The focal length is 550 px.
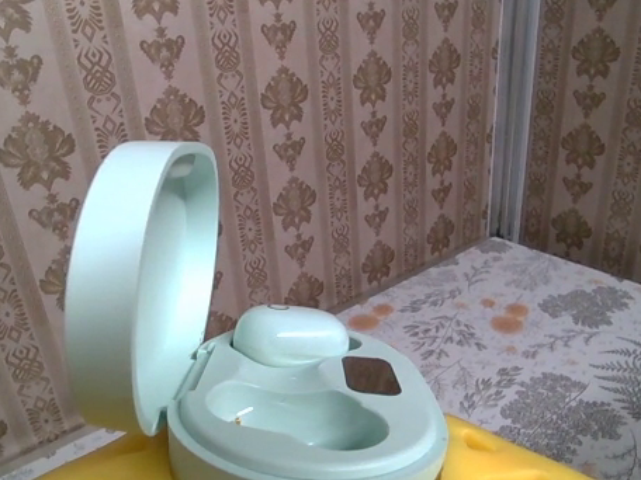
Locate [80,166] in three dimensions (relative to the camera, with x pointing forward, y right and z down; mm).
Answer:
(530, -237, -73)

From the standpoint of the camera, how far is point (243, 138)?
63.6 centimetres

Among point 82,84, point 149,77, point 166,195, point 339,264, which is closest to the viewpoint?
point 166,195

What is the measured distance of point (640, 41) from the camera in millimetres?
745

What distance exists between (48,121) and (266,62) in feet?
0.810

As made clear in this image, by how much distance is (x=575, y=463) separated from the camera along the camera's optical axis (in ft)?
1.642

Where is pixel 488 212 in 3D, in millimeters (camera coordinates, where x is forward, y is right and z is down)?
(986, 297, -48)

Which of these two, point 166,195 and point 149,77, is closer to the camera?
point 166,195

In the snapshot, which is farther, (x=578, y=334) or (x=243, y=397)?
(x=578, y=334)

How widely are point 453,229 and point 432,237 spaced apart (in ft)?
0.167

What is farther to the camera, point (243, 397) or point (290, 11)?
point (290, 11)

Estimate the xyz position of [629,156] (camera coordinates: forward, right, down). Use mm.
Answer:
(802, 441, -119)

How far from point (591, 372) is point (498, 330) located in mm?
119

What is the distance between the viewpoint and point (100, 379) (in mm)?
62

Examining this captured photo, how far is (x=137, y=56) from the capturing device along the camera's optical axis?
53.5 centimetres

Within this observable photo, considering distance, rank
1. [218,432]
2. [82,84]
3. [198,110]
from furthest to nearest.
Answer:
1. [198,110]
2. [82,84]
3. [218,432]

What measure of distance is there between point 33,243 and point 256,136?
0.271 meters

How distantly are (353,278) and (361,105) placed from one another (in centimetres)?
25.0

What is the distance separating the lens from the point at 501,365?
2.081 feet

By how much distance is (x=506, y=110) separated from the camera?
0.905m

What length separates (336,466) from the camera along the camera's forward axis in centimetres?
6.1

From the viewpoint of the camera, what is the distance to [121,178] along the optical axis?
0.217 feet

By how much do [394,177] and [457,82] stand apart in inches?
6.99
